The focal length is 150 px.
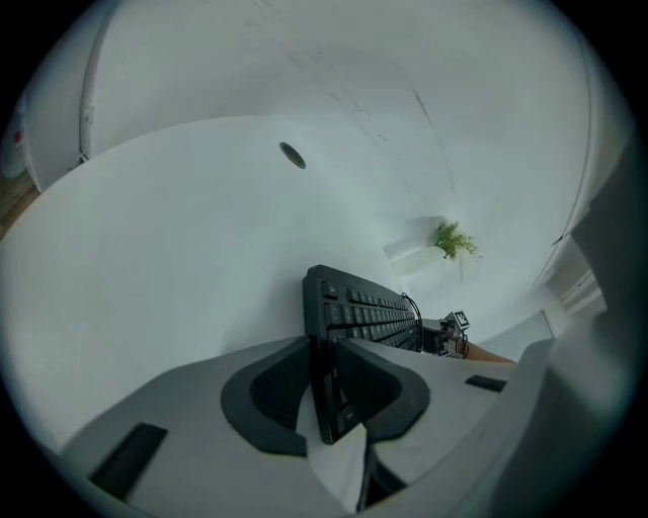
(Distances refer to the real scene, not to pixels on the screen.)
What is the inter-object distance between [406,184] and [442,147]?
0.498 feet

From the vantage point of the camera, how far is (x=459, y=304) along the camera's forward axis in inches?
40.68

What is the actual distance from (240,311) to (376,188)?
443mm

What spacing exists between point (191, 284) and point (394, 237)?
57.8 cm

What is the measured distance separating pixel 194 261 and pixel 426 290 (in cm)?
104.8

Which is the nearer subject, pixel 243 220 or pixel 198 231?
pixel 198 231

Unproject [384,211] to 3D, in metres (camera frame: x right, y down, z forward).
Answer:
(0.188, -0.152, 0.460)

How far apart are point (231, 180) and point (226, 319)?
0.13m

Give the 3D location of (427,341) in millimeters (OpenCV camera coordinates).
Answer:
(303, 245, 371)

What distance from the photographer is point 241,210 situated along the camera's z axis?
13.0cm

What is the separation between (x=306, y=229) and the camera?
0.20 m

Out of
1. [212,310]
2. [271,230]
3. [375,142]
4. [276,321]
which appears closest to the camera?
[212,310]

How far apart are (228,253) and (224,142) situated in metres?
0.15

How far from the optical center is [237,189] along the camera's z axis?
0.13 m

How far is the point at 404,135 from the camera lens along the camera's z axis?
29.4 centimetres

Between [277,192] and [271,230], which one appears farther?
[277,192]

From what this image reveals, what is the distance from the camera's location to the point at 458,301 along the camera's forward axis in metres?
1.00

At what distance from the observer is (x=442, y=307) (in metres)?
1.04

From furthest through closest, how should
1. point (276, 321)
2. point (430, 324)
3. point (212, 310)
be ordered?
1. point (430, 324)
2. point (276, 321)
3. point (212, 310)

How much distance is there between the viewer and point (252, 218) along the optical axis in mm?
138

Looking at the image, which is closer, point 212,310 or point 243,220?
point 212,310

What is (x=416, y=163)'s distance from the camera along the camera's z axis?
1.125ft

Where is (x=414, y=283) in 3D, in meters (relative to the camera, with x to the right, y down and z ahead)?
(0.485, 0.135, 0.759)
